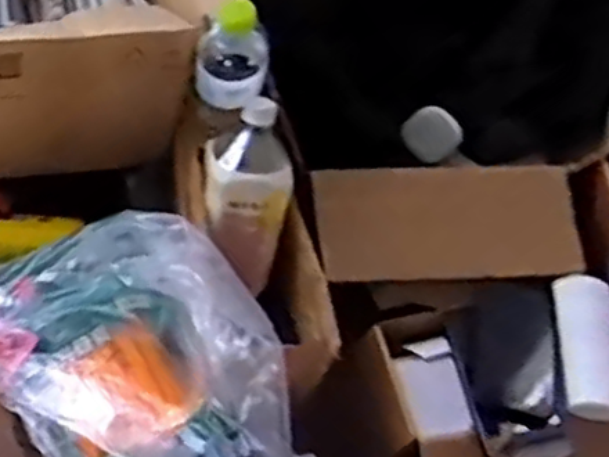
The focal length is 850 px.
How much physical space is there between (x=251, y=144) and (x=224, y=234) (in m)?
0.09

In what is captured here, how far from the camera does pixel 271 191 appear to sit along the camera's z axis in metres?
0.84

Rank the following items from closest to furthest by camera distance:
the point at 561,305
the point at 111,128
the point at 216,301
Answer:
1. the point at 216,301
2. the point at 111,128
3. the point at 561,305

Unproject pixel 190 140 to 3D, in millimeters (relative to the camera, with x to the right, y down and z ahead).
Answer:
(-126, -94, 908)

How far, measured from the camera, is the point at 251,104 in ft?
2.71

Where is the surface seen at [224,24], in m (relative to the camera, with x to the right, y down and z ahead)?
(-0.075, -0.181, 0.758)

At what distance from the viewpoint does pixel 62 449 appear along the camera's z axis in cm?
77.7

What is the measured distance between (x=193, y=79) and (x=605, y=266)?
47.5 cm

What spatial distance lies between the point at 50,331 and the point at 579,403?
0.51 meters

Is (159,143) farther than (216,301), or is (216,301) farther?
(159,143)

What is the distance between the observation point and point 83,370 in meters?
0.81

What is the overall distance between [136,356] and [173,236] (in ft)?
0.46

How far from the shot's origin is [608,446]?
0.92 m

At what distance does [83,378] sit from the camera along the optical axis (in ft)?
2.64

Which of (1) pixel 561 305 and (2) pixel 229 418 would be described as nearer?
(2) pixel 229 418

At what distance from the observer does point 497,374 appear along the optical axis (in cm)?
90.4

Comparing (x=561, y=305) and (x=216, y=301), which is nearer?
(x=216, y=301)

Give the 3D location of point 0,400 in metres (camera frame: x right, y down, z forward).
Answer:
(-0.303, 0.174, 0.805)

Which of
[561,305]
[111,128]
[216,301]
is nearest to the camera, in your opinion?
[216,301]

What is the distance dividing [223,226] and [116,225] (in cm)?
11.3

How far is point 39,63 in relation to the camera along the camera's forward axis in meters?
0.77

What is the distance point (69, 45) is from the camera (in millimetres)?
762

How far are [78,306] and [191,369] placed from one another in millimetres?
133
